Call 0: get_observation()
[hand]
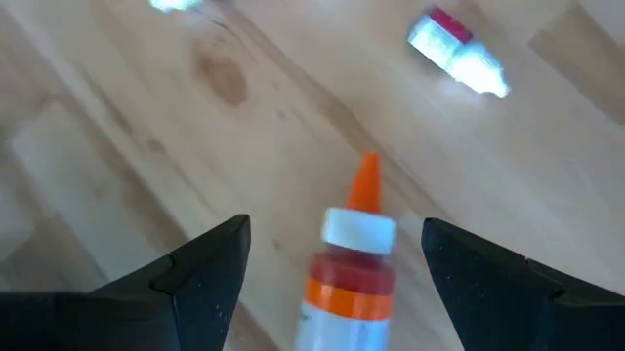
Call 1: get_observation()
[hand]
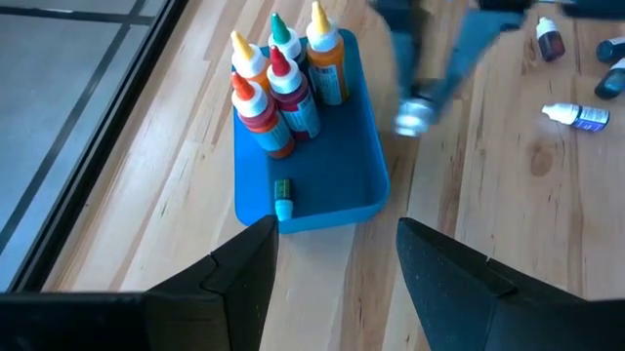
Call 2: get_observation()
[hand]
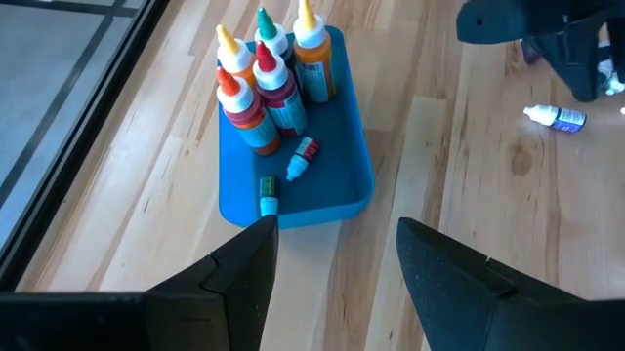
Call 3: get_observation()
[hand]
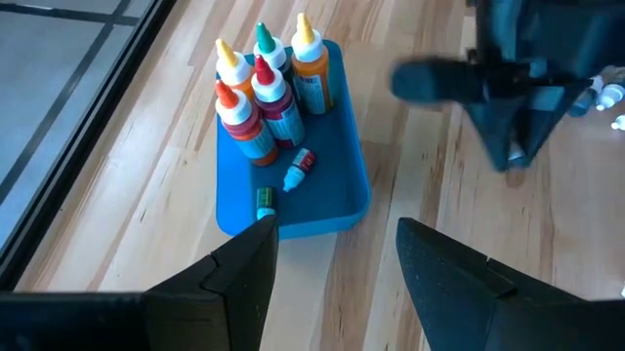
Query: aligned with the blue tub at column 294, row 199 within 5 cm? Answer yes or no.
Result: No.
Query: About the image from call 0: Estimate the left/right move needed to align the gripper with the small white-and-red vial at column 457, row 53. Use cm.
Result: With respect to the gripper tips, the lateral displacement of the small white-and-red vial at column 457, row 53 is 5.1 cm right.
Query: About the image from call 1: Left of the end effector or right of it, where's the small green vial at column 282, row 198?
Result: The small green vial at column 282, row 198 is positioned to the gripper's left.
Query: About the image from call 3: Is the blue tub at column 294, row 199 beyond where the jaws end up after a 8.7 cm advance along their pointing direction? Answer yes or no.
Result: Yes.
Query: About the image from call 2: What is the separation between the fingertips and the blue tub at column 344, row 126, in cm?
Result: The gap between the jaw tips and the blue tub at column 344, row 126 is about 24.0 cm.
